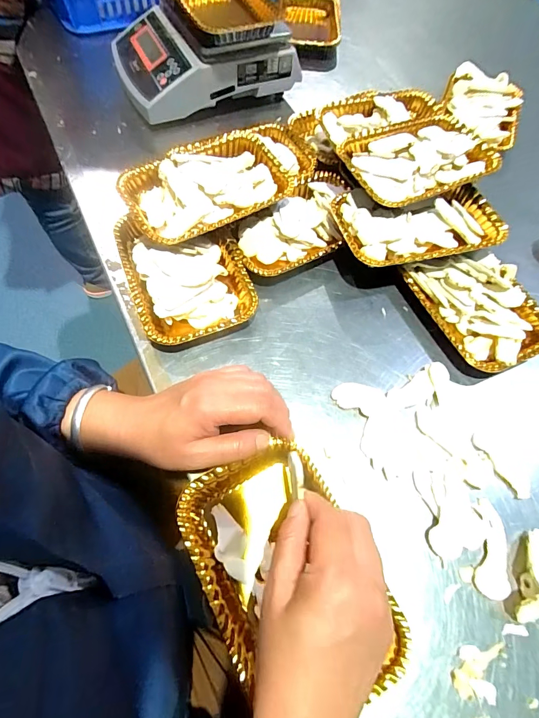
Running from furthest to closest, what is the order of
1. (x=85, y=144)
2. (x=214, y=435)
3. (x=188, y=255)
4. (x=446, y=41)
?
(x=446, y=41), (x=85, y=144), (x=188, y=255), (x=214, y=435)

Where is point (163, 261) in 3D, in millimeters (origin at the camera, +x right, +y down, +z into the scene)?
(-113, -104, 389)

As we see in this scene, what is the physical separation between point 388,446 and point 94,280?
3.613 ft

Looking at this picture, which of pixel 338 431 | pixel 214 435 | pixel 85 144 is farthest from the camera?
pixel 85 144

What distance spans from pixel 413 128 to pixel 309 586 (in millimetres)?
542

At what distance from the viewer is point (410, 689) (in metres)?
0.270

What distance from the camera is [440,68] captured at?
0.887 metres

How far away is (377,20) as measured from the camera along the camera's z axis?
2.780 feet

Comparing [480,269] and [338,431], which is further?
[480,269]

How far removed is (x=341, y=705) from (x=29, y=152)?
38.30 inches

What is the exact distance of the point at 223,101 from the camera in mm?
537

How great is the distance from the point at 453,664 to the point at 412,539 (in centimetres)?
8.7

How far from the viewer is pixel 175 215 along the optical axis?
1.335 feet

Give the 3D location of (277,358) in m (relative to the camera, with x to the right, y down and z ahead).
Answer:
(0.009, -0.001, 0.384)

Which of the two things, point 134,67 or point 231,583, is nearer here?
point 231,583

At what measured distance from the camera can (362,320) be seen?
41.6 cm

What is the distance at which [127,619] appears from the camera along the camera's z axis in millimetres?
204

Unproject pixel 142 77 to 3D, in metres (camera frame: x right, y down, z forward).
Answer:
(-0.178, -0.394, 0.510)

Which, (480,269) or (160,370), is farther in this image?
(480,269)

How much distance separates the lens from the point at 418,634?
0.934ft

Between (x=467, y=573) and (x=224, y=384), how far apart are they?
0.258 m

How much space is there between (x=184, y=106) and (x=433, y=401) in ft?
1.657

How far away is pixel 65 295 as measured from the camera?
4.160 feet
